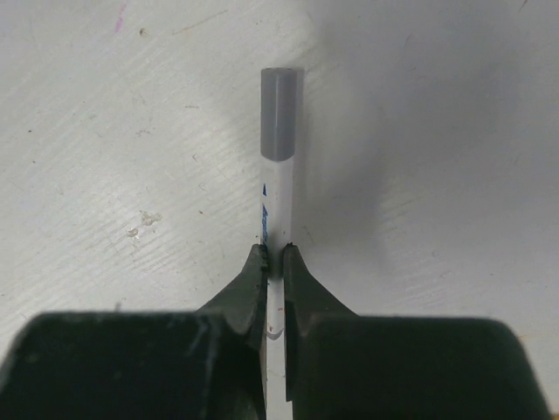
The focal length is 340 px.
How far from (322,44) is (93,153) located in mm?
112

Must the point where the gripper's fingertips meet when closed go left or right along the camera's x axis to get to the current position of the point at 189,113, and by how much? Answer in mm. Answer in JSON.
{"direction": "left", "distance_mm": 36}

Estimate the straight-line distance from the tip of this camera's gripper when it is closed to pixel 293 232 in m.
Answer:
0.012

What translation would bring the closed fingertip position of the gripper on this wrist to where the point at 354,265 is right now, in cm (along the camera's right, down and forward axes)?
(3.5, 0.7, 0.7)

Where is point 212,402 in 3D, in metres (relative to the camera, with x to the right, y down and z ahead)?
(-0.007, 0.020, 0.035)

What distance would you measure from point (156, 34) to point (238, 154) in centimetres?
5.5

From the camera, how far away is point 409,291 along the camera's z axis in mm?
156

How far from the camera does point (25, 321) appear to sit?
0.212 m

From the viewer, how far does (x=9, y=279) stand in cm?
19.9

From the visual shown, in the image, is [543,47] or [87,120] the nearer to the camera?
[543,47]

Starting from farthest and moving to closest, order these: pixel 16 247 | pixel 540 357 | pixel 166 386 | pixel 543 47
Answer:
pixel 16 247
pixel 540 357
pixel 543 47
pixel 166 386

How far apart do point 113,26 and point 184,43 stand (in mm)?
30

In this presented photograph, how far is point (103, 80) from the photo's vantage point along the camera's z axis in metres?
0.141

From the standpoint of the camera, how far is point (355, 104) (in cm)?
12.8

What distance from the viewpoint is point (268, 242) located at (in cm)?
14.2

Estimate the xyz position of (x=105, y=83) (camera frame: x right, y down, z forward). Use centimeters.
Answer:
(-7.4, -5.4, 14.2)

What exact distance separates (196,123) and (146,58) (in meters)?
0.031

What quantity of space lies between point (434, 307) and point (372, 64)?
0.111 meters

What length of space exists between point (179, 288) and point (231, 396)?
0.142 m

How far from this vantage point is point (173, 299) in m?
0.183

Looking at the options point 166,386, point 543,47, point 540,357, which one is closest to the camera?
point 166,386

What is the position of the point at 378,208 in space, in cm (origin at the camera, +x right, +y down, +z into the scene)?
(4.1, -0.2, 14.3)

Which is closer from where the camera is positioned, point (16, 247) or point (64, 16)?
point (64, 16)

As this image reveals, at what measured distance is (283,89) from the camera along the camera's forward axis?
11.8 cm

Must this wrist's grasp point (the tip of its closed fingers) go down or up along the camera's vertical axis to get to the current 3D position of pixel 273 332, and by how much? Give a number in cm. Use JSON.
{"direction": "down", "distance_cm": 4.4}

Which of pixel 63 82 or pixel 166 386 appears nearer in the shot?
pixel 166 386

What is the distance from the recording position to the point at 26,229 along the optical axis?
0.595 feet
